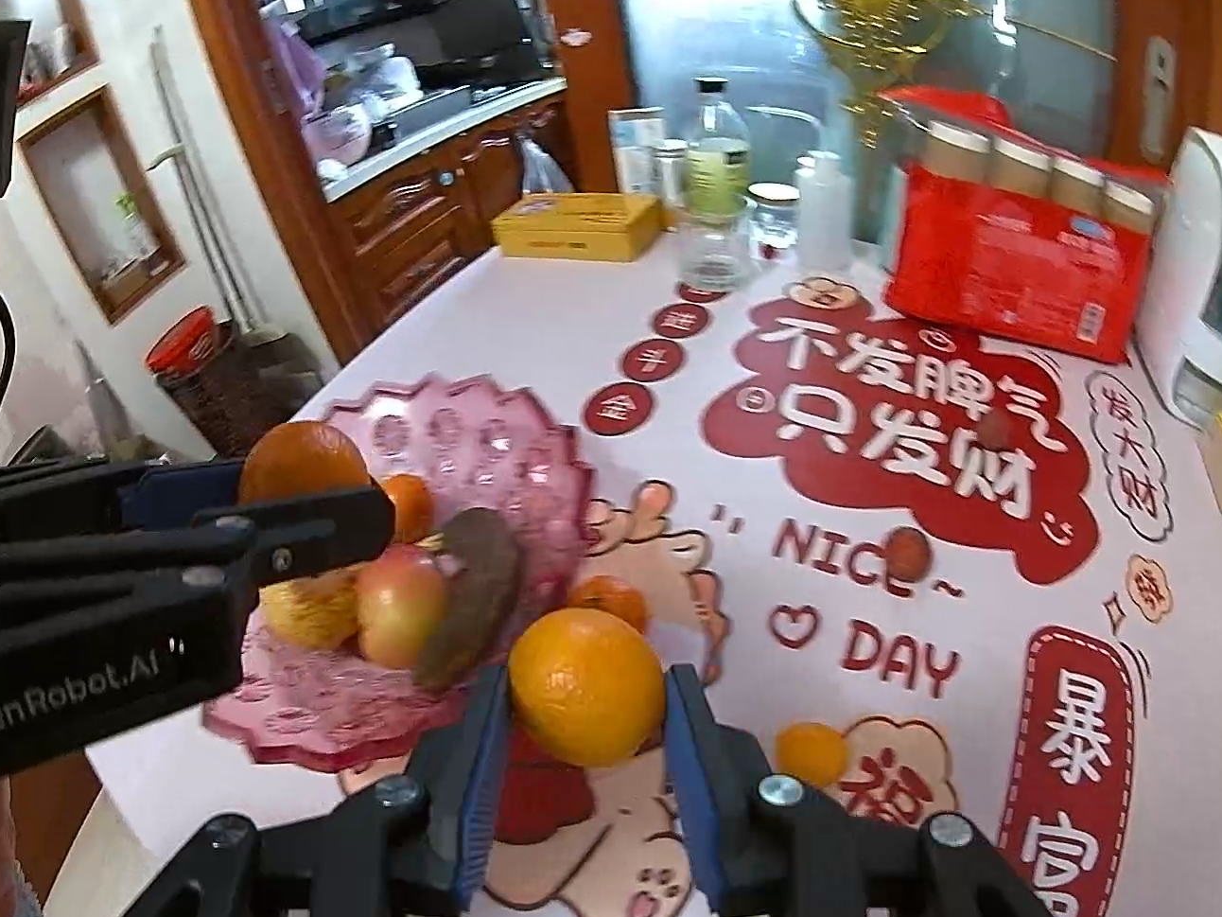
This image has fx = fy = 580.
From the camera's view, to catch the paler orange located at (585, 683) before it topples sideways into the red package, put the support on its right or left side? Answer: right
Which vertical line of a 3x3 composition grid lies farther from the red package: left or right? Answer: left
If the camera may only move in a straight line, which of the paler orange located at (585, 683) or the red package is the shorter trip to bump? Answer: the paler orange
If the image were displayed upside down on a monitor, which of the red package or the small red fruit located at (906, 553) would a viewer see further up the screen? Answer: the small red fruit
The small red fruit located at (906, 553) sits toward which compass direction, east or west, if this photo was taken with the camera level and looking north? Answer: east
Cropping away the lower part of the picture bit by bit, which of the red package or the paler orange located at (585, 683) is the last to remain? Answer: the red package
